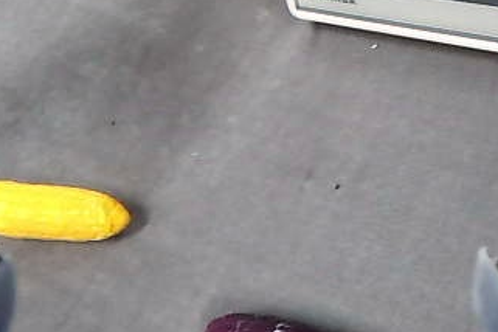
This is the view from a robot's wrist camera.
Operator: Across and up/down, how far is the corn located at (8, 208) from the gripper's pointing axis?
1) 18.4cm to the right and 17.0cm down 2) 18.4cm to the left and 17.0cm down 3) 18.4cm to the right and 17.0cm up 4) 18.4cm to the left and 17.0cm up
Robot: 2
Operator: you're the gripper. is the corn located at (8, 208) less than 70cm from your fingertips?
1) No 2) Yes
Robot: 2
